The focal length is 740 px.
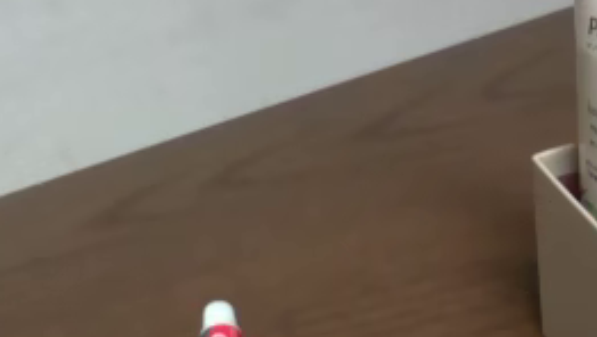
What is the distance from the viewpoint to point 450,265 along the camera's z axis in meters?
0.40

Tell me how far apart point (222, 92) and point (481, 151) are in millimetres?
223

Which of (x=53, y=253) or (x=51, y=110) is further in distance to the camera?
(x=51, y=110)

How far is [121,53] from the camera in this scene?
1.902 ft

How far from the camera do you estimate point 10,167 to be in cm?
59.3

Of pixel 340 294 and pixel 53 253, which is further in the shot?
pixel 53 253

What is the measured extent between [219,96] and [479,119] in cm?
20.7

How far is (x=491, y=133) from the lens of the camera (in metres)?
0.51

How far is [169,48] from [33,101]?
117 millimetres

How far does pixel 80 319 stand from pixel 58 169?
0.22 m

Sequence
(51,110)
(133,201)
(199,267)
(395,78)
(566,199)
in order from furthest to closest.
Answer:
(395,78) > (51,110) > (133,201) > (199,267) > (566,199)

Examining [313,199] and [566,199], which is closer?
[566,199]

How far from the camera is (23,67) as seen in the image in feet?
1.85

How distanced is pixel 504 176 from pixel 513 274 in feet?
0.31

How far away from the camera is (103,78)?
0.58 meters

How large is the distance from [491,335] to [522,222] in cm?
9.1

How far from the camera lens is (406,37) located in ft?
2.10

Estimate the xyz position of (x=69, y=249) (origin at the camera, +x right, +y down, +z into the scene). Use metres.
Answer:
(-0.160, 0.056, 0.498)

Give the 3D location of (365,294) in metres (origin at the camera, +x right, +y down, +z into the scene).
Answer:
(0.034, 0.066, 0.391)

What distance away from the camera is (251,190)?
0.51 m

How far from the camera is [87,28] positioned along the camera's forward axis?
564 millimetres

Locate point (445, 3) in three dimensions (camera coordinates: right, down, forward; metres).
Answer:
(0.116, -0.132, 0.635)

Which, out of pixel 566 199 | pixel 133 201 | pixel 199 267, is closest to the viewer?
pixel 566 199
